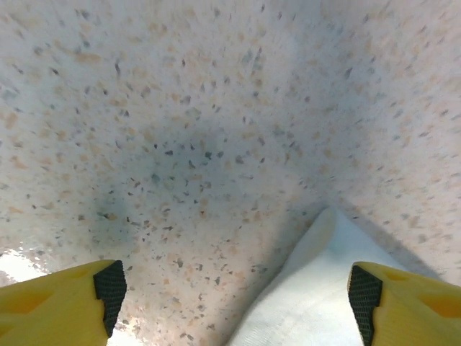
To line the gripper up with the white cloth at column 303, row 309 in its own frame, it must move 3.3 cm down.
